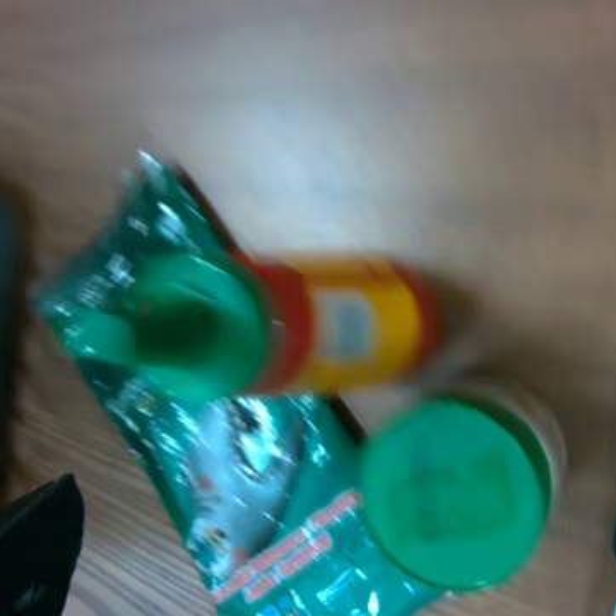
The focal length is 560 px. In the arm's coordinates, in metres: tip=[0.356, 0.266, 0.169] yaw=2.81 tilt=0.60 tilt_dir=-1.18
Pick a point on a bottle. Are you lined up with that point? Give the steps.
Bottle: at (235, 325)
Going straight down, the gripper lands at: (470, 415)
Offset right in the picture: about -0.046 m
Offset up in the picture: about 0.030 m
Picture right, in the arm's axes = (cos(yaw), sin(yaw)) = (cos(2.81), sin(2.81)) = (-0.946, 0.326)
Picture up, in the arm's axes = (-sin(yaw), cos(yaw)) = (-0.326, -0.946)
Move = offset right * picture right + offset up * picture up = -0.046 * (-0.946, 0.326) + 0.030 * (-0.326, -0.946) = (0.034, -0.043) m
Target = tip + move = (0.356, 0.266) + (0.034, -0.043) = (0.390, 0.223) m
Distance to move = sqrt(0.034^2 + (-0.043)^2) = 0.055 m
Lined up (within 0.02 m)? 0.055 >= 0.02, so no
